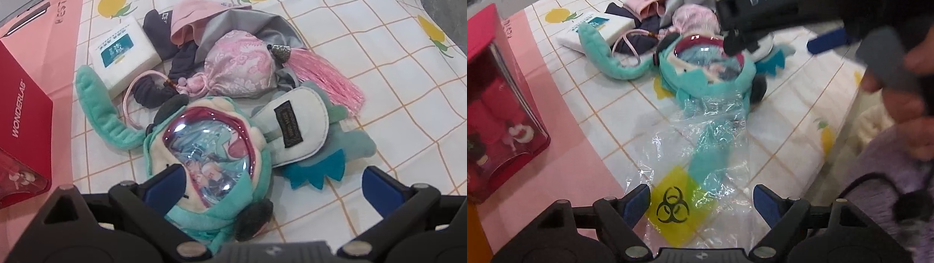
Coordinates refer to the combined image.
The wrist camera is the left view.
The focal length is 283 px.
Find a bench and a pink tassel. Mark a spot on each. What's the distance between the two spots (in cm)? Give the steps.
Bench: pixel (392, 58), depth ≈ 26.8 cm
Pink tassel: pixel (324, 77), depth ≈ 23.5 cm
Offset across the image ≈ 8.1 cm
Depth offset = 26.8 - 23.5 = 3.3 cm
Total distance = √(offset across the image² + depth offset²) = √(8.1² + 3.3²) = 8.7 cm
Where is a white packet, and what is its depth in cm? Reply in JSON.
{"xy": [124, 50], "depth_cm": 25.0}
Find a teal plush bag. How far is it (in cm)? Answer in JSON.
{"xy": [208, 148], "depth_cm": 19.8}
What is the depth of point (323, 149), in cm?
19.0
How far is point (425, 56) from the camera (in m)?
0.270
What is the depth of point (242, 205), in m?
0.168
